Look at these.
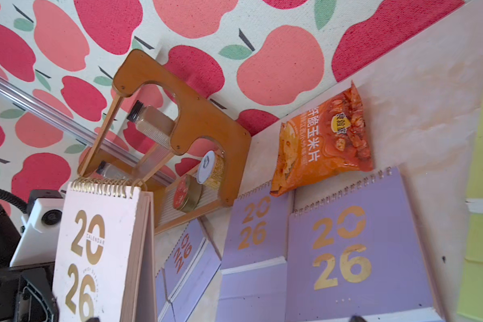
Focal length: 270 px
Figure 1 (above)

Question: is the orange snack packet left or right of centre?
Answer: right

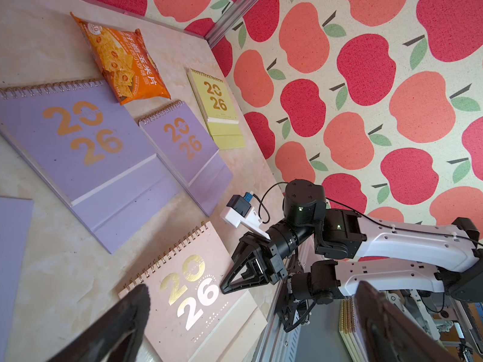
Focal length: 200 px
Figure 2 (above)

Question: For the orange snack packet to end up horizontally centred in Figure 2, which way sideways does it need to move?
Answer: right

